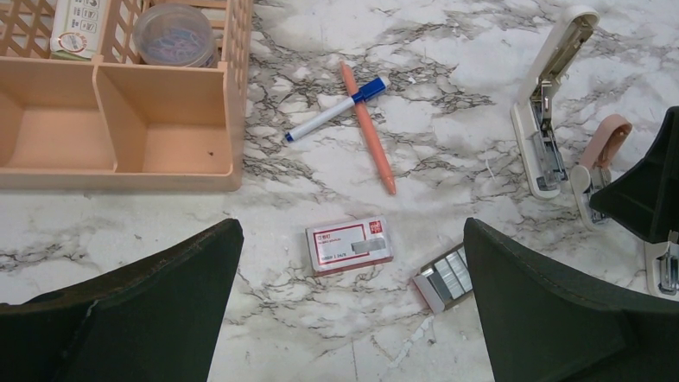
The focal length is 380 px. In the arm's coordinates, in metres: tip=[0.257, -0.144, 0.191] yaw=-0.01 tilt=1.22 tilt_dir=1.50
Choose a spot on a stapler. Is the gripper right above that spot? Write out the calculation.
Stapler: pixel (571, 33)
Spot straight below the gripper: (323, 271)
Error right in the image ~ 0.193 m
Error up in the image ~ 0.187 m
Image right, in the arm's axes = (cos(yaw), sin(yaw)) = (cos(-0.01), sin(-0.01)) = (1.000, -0.010)
Image up, in the arm's axes = (-sin(yaw), cos(yaw)) = (0.010, 1.000)
Move = error right * image right + error up * image up = 0.193 * (1.000, -0.010) + 0.187 * (0.010, 1.000) = (0.195, 0.185) m
Goal = tip + move = (0.257, -0.144) + (0.195, 0.185) = (0.452, 0.041) m
Distance to move = sqrt(0.195**2 + 0.185**2) = 0.269 m
Lined up (within 0.02 m)? 0.269 >= 0.02, so no
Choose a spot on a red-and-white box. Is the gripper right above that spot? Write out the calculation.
Red-and-white box: pixel (349, 245)
Spot straight below the gripper: (323, 271)
Error right in the image ~ 0.020 m
Error up in the image ~ 0.021 m
Image right, in the arm's axes = (cos(yaw), sin(yaw)) = (cos(-0.01), sin(-0.01)) = (1.000, -0.010)
Image up, in the arm's axes = (-sin(yaw), cos(yaw)) = (0.010, 1.000)
Move = error right * image right + error up * image up = 0.020 * (1.000, -0.010) + 0.021 * (0.010, 1.000) = (0.020, 0.021) m
Goal = tip + move = (0.257, -0.144) + (0.020, 0.021) = (0.277, -0.123) m
Distance to move = sqrt(0.020**2 + 0.021**2) = 0.029 m
Lined up (within 0.02 m)? 0.029 >= 0.02, so no
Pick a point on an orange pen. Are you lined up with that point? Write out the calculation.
Orange pen: pixel (362, 114)
Spot straight below the gripper: (323, 271)
Error right in the image ~ 0.031 m
Error up in the image ~ 0.145 m
Image right, in the arm's axes = (cos(yaw), sin(yaw)) = (cos(-0.01), sin(-0.01)) = (1.000, -0.010)
Image up, in the arm's axes = (-sin(yaw), cos(yaw)) = (0.010, 1.000)
Move = error right * image right + error up * image up = 0.031 * (1.000, -0.010) + 0.145 * (0.010, 1.000) = (0.032, 0.145) m
Goal = tip + move = (0.257, -0.144) + (0.032, 0.145) = (0.289, 0.001) m
Distance to move = sqrt(0.032**2 + 0.145**2) = 0.148 m
Lined up (within 0.02 m)? 0.148 >= 0.02, so no
